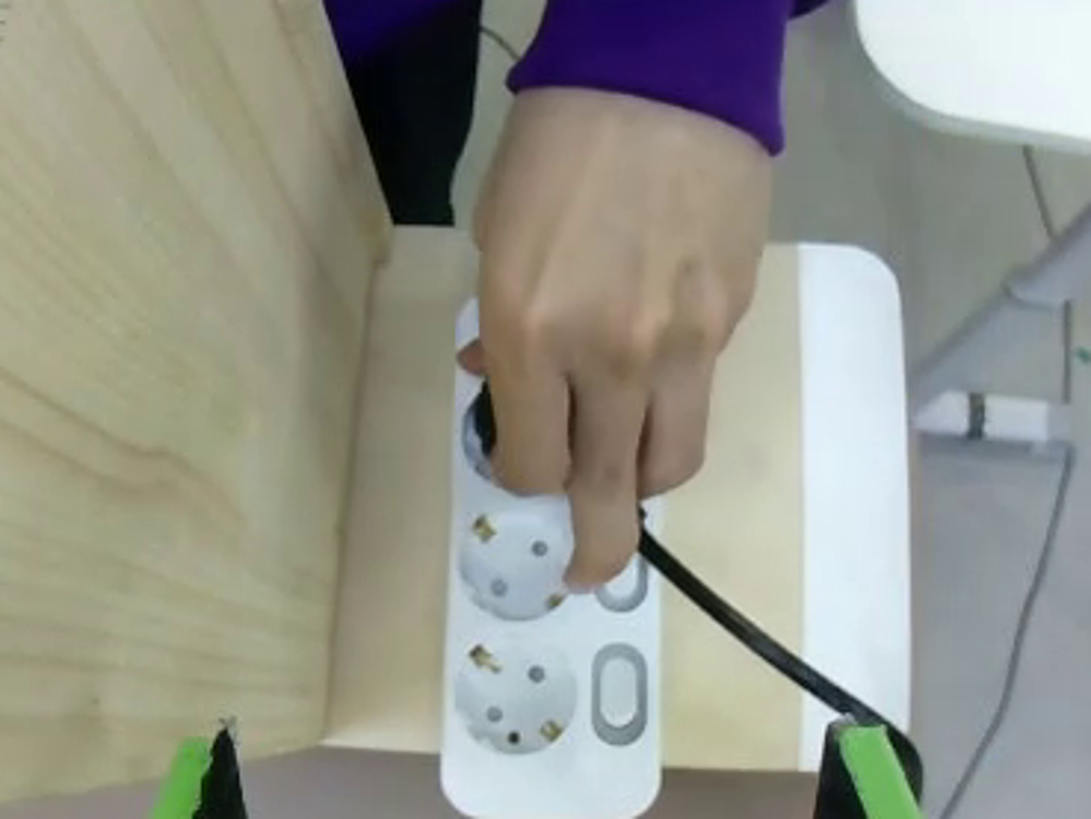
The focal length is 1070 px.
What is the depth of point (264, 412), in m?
0.273
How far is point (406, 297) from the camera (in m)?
0.402
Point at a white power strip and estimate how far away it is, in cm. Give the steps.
Pixel: (551, 669)
Endpoints: (451, 594), (658, 600)
Span in pixels = √((658 - 451)² + (600 - 594)²) = 207 px
Physical span ≈ 6.6 cm
Depth = focal length × physical span / span in pixels = 1070 × 6.6 / 207 = 34.1 cm
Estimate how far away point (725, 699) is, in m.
0.365
